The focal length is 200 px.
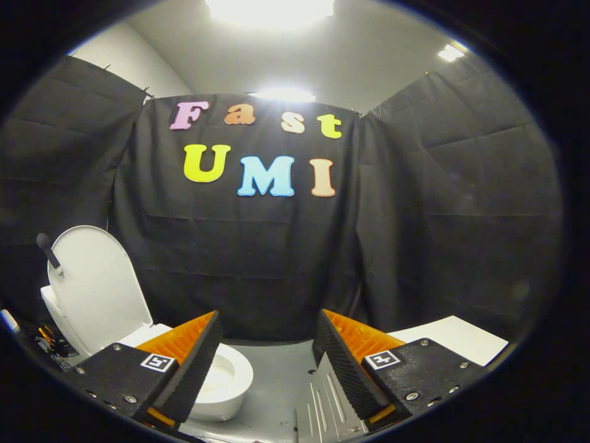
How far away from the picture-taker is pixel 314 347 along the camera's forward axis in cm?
104.4

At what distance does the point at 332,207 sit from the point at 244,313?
0.96m

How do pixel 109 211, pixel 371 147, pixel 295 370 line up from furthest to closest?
pixel 371 147 > pixel 109 211 > pixel 295 370

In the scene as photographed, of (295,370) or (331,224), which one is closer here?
(295,370)

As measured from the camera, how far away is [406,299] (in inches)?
31.69

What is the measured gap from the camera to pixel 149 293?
989 mm

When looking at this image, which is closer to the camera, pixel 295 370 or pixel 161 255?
pixel 295 370

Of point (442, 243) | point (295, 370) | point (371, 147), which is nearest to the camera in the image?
point (442, 243)

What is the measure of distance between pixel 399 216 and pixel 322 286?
0.69 m

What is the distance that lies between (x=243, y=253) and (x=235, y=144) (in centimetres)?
84.5

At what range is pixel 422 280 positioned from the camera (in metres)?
0.76

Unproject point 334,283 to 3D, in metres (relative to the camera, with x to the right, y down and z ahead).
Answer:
(0.267, 0.458, 1.246)

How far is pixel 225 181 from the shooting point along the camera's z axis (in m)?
1.21

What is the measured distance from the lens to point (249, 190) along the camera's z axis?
48.44 inches

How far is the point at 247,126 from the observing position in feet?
4.25

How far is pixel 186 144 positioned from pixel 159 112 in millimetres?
506

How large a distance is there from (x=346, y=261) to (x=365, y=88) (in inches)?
98.39

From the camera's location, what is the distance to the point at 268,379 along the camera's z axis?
70.7cm

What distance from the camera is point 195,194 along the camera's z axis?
115.3cm

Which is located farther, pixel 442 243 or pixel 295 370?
pixel 295 370

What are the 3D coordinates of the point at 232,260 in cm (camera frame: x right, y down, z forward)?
(-37.3, 27.0, 115.1)

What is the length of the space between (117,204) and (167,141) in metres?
0.62

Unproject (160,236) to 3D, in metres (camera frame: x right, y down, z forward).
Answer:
(-0.842, 0.102, 1.060)
